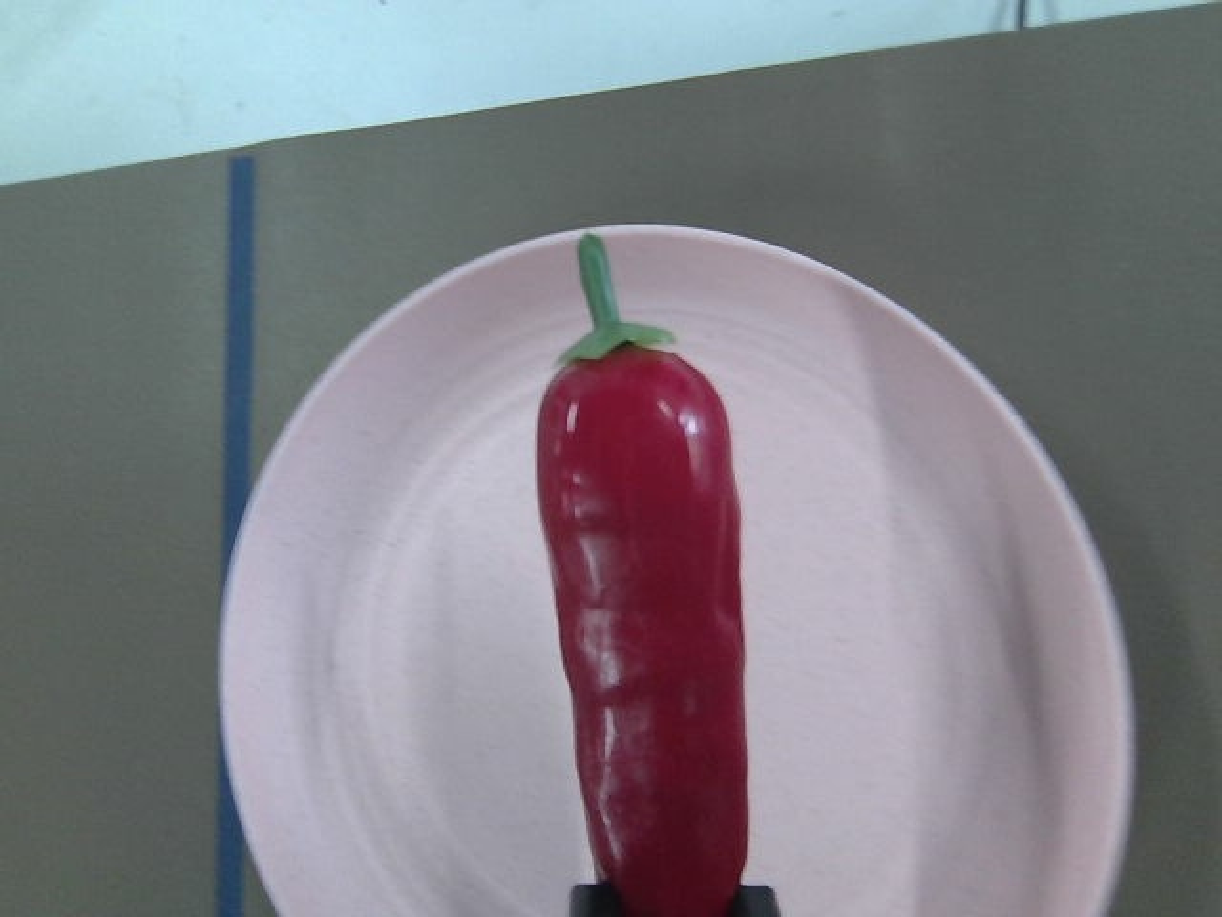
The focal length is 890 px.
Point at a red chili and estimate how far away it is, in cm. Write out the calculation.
Location: (638, 497)
Edges: (554, 588), (738, 565)
Apparent span = √((738 − 554)² + (588 − 565)²) = 185 px
Real span ≈ 2.6 cm
Distance from the camera = focal length × real span ÷ apparent span = 890 × 2.6 ÷ 185 = 12.5 cm
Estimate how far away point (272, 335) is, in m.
0.29
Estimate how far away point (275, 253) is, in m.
0.29
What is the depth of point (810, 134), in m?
0.25
